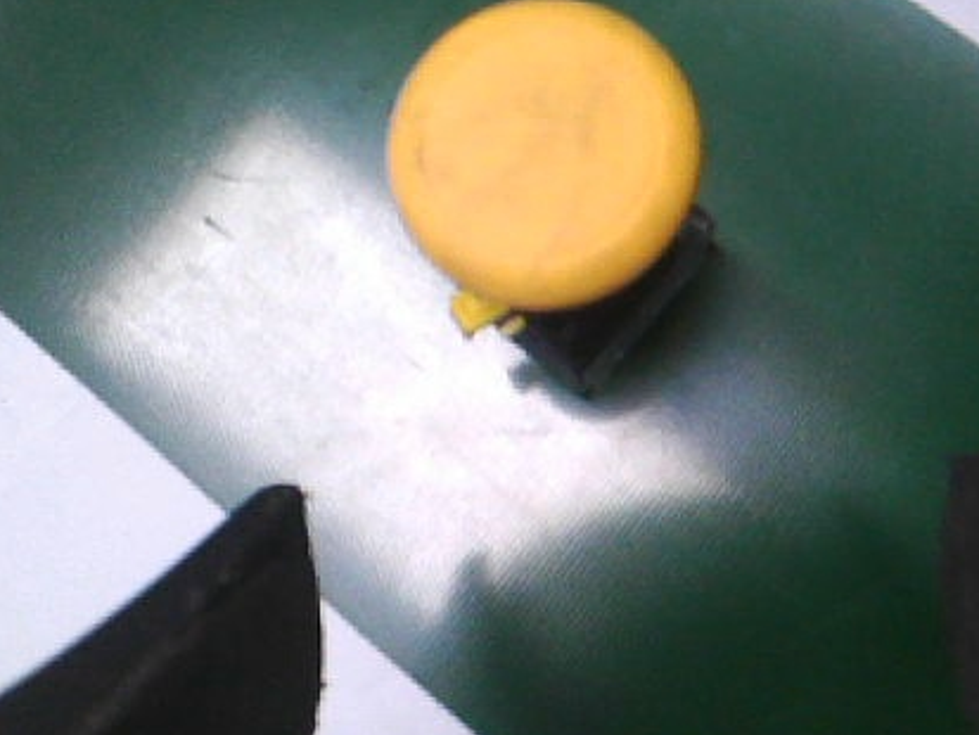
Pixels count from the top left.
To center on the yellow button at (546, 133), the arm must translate left.
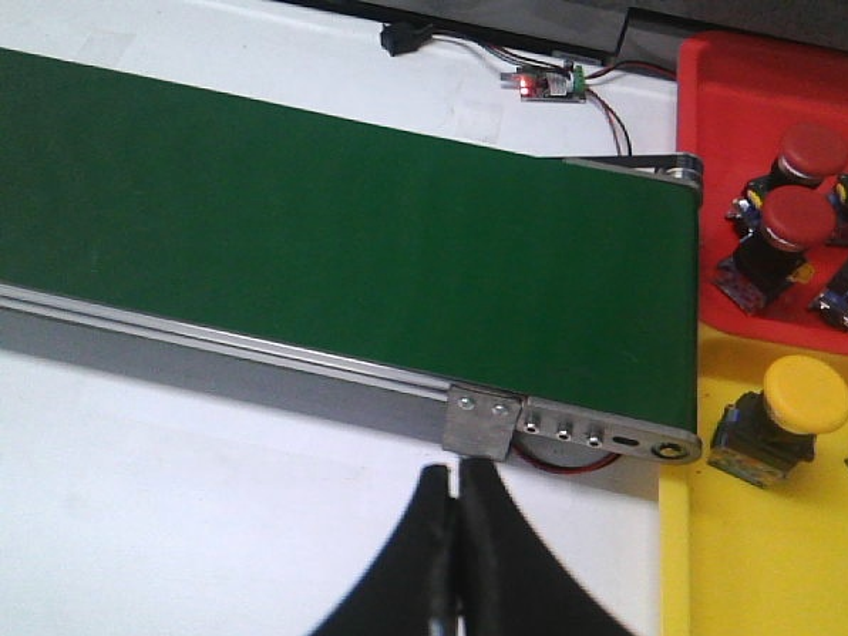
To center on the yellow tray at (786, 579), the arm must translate right.
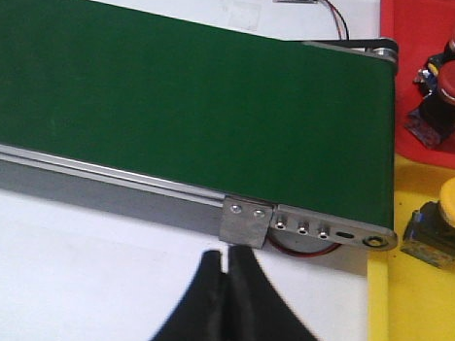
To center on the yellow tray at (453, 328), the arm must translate right.
